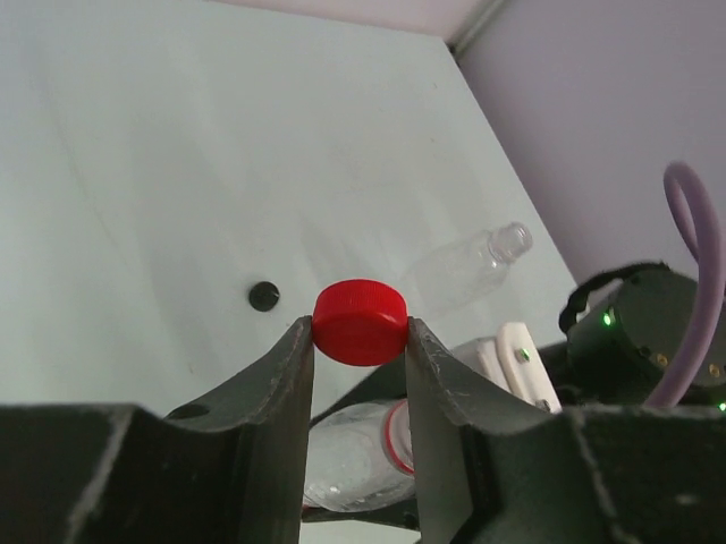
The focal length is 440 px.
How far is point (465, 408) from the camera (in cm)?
7.7
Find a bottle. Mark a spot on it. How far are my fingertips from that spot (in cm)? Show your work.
Where the fingertips would meet: at (361, 327), depth ~ 14.9 cm
Bottle: at (359, 470), depth ~ 23.5 cm
Forward = object depth - fingertip depth = 23.5 - 14.9 = 8.6 cm
Right of the fingertips ~ -0.2 cm
Down from the fingertips ~ 8.6 cm
Distance = sqrt(forward**2 + right**2 + down**2) = sqrt(8.6**2 + (-0.2)**2 + 8.6**2) = 12.2 cm
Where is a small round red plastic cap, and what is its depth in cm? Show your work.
Pixel: (359, 316)
Edges: (312, 322), (406, 322)
Size in pixels = 406 - 312 = 94 px
Actual size ~ 2.9 cm
Distance = focal length * actual size / size in pixels = 440 * 2.9 / 94 = 13.6 cm
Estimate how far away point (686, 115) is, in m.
0.652
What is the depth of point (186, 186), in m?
0.464
